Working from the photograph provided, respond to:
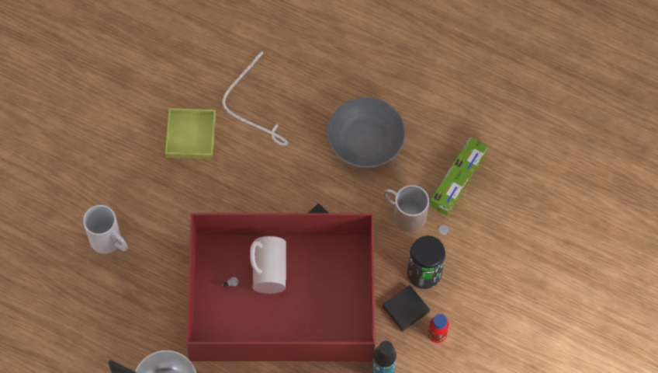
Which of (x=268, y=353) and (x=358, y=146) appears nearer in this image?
(x=268, y=353)

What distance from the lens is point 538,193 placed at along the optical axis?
12.173 ft

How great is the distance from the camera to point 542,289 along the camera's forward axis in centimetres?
361.6

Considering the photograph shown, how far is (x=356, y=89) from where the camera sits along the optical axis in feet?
12.512

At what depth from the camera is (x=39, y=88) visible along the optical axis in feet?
12.494

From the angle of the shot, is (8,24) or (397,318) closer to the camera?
(397,318)

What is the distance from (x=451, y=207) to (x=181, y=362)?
0.699m

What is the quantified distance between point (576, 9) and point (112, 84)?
3.677 feet

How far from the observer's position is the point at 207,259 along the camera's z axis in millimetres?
3635

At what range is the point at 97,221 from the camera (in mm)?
3634

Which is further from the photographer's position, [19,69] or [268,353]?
[19,69]

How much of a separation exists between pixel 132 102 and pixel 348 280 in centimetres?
67.2

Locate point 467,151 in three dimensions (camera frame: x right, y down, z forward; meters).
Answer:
(0.316, -0.079, 3.707)

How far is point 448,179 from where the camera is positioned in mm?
3678

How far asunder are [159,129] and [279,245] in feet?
1.409

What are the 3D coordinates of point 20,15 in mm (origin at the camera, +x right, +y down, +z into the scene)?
(-738, -409, 3888)

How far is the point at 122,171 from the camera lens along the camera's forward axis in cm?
372.4

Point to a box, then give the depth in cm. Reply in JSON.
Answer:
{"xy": [406, 308], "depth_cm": 357.3}
